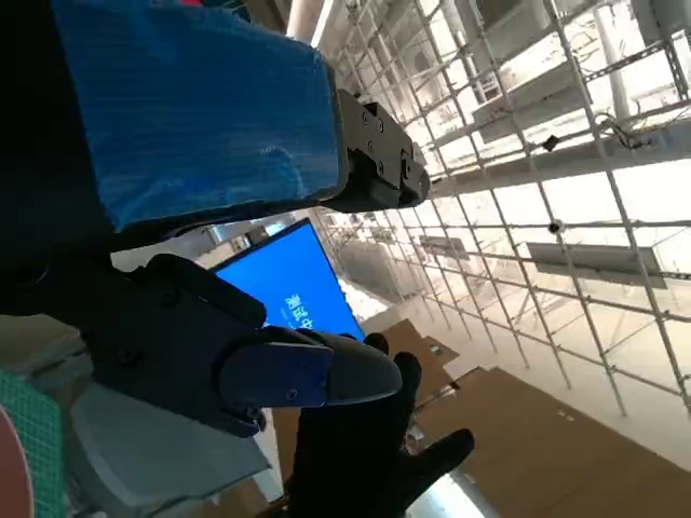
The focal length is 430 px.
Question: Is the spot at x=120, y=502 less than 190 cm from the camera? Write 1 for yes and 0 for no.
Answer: 1

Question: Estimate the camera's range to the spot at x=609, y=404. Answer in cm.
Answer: 317.5 cm.

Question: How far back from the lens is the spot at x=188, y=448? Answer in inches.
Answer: 41.8 in.

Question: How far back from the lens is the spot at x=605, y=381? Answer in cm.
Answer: 323.2 cm.

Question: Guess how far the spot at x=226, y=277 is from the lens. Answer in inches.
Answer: 52.0 in.

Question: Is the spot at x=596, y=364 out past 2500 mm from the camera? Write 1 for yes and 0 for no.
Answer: 1

